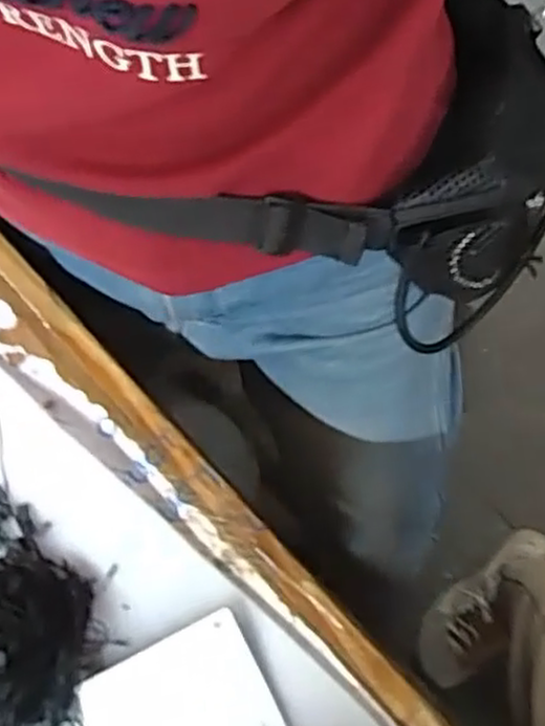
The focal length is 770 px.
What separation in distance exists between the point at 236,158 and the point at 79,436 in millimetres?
210

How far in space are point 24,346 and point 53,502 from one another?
10.0 cm

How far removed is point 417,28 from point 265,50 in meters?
0.077

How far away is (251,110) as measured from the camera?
0.310 metres

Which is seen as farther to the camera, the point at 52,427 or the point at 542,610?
the point at 542,610

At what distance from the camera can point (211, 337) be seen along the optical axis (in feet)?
1.715

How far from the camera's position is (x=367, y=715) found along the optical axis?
0.415m

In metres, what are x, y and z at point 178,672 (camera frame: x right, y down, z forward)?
(-0.049, 0.165, 0.418)

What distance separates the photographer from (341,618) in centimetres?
43.1

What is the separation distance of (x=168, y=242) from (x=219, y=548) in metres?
0.176

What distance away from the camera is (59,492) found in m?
0.450

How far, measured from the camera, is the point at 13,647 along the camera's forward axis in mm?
401

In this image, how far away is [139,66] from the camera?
267 millimetres

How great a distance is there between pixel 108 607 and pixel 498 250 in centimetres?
29.4

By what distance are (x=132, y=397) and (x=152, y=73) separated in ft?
0.782

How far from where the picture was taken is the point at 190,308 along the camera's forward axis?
44.9cm

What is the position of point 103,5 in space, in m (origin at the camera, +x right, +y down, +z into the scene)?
(-0.052, -0.111, 0.238)

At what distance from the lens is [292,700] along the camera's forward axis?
0.420m

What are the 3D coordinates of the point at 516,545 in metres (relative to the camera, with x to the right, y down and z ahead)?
(0.349, 0.259, 1.086)
